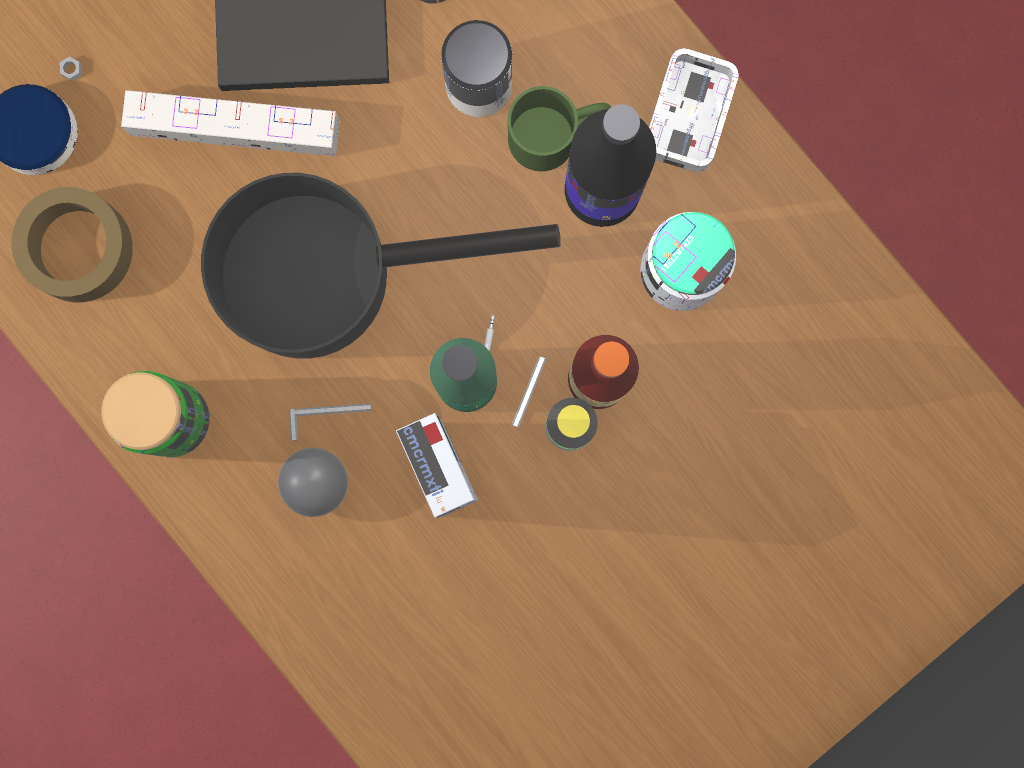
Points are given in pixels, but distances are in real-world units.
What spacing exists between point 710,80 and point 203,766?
1292mm

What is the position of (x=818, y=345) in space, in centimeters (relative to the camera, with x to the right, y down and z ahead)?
(30.2, -3.8, 172.2)

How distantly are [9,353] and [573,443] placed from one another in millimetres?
1188

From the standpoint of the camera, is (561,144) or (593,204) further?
(561,144)

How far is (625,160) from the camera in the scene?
1503 millimetres

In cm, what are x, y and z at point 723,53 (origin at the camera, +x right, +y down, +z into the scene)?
(30.9, -48.3, 255.2)

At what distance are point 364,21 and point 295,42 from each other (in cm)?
7.1

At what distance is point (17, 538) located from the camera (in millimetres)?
2502

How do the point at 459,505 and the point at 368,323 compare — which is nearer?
the point at 459,505

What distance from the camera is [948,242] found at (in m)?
2.532

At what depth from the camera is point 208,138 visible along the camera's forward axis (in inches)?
67.31

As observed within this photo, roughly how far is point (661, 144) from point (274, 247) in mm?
397

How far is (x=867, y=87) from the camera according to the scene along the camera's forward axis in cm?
254.8

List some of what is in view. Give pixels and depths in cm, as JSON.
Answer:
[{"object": "can", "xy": [477, 68], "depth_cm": 161.8}, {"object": "nut", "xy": [75, 73], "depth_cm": 173.1}]

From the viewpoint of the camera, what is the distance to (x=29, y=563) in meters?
2.500

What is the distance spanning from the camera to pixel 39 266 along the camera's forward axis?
1.701 metres

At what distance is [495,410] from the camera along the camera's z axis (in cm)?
171.8
